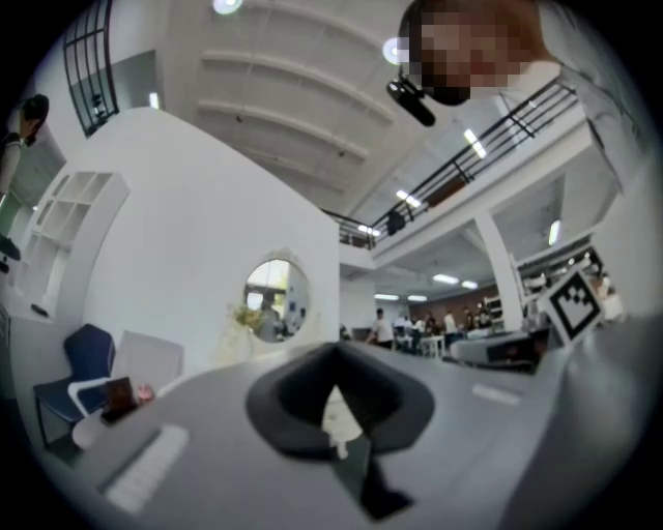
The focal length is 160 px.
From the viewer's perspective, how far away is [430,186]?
107.11 inches

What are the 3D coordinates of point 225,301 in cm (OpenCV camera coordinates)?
(-63.9, 21.7, 82.0)

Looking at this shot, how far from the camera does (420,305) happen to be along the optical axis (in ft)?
21.603

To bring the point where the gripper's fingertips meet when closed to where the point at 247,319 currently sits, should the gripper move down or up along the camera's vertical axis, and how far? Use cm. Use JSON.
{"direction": "down", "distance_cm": 23.7}

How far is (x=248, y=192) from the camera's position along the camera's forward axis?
1115 millimetres

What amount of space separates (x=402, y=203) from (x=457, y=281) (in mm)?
3056

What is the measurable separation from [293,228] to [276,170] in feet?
15.279

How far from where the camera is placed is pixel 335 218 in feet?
12.259

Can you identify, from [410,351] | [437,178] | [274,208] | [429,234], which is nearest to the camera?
[274,208]

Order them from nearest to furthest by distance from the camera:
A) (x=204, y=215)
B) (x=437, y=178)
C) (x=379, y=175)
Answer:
(x=204, y=215) < (x=437, y=178) < (x=379, y=175)

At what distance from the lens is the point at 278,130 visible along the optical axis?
11.419 feet

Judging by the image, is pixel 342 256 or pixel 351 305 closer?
pixel 342 256

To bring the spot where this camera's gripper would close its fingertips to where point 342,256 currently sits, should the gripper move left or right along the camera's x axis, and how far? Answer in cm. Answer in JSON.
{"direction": "right", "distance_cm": 20.6}

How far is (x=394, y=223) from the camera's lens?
3.336m

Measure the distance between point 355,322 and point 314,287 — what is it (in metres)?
3.371

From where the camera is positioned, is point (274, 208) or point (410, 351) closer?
point (274, 208)

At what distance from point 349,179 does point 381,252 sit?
332.5 centimetres

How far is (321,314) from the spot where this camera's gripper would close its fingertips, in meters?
1.009

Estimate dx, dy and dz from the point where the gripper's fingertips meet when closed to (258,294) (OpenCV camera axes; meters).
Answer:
(-0.477, 0.131, 0.826)

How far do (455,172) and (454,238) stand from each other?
1329 millimetres

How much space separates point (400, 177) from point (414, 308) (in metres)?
5.622

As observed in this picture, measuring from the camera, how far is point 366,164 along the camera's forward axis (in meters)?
4.405

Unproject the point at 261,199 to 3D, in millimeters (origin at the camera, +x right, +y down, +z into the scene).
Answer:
(-570, -542, 1149)

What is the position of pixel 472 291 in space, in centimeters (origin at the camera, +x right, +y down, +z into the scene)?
(559.7, 102.1, 491.4)

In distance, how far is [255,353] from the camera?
78.6 cm

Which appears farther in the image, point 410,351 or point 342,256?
point 410,351

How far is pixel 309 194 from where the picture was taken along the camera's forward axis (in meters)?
5.584
